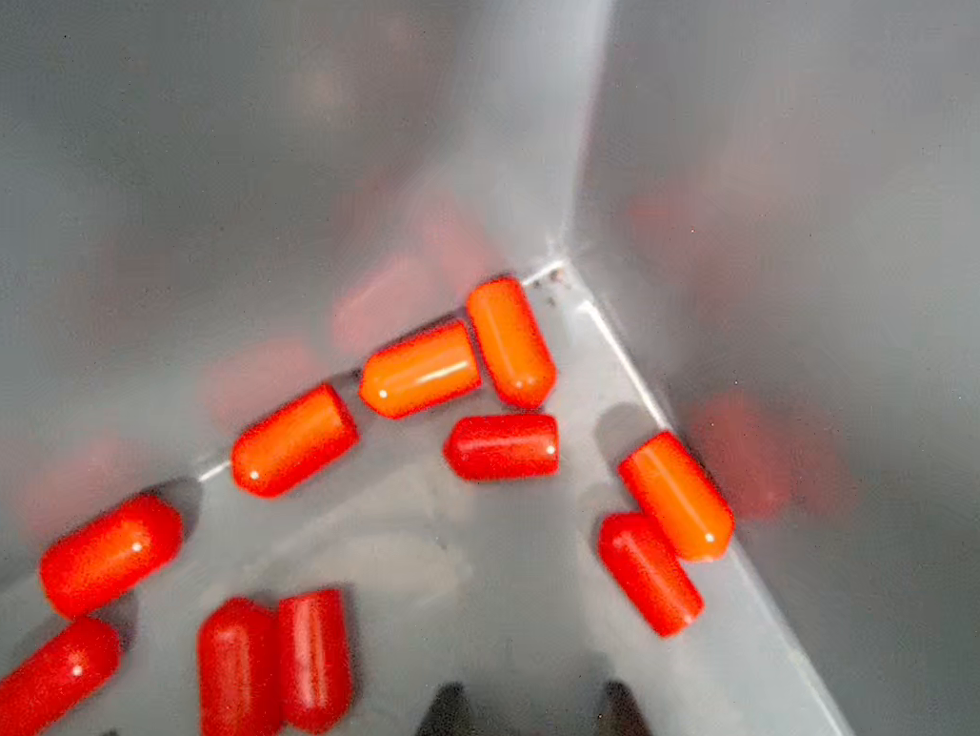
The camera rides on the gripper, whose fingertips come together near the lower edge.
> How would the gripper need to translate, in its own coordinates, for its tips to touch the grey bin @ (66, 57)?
0.034 m left, 0.086 m up and 0.013 m back.
